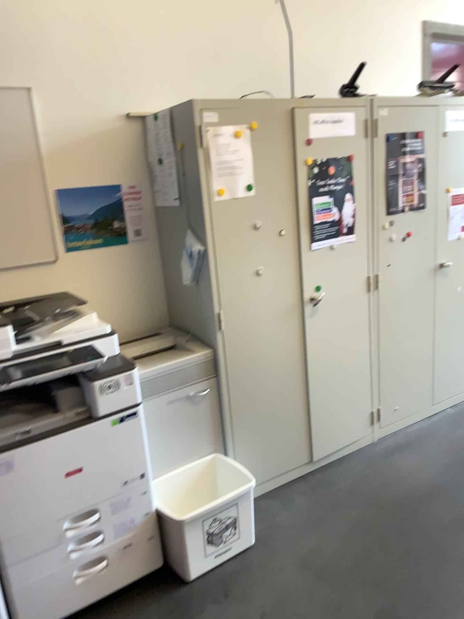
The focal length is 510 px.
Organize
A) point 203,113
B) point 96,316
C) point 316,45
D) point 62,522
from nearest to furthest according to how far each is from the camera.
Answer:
point 62,522 → point 203,113 → point 96,316 → point 316,45

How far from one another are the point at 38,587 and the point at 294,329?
153 cm

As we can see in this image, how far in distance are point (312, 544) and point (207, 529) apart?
1.60 feet

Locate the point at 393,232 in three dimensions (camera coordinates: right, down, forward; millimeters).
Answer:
(917, -397, 2887)

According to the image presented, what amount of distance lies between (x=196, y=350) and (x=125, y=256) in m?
0.61

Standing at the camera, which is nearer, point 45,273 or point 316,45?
point 45,273

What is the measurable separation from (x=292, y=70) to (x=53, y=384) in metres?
2.19

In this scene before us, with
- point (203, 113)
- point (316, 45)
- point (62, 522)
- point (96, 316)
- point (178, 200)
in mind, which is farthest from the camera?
point (316, 45)

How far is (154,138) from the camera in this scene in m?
2.31

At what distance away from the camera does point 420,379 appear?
3.20 meters

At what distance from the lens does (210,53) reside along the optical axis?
266 centimetres

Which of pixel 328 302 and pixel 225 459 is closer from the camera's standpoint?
pixel 225 459

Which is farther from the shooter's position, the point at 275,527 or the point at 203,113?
the point at 275,527

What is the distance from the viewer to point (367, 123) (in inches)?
104

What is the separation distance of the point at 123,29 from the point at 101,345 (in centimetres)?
149

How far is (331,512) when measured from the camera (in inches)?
95.9

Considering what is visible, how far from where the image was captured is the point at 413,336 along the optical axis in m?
3.11

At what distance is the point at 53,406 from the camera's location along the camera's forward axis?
1.87 meters

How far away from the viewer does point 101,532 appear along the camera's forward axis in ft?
6.37

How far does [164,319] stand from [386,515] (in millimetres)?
1435

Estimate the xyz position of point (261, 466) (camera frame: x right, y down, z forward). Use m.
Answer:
(0.15, 0.83, 2.59)

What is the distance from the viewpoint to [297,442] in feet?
8.89

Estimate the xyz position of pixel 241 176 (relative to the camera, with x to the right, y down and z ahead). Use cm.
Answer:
(5, -56, 226)
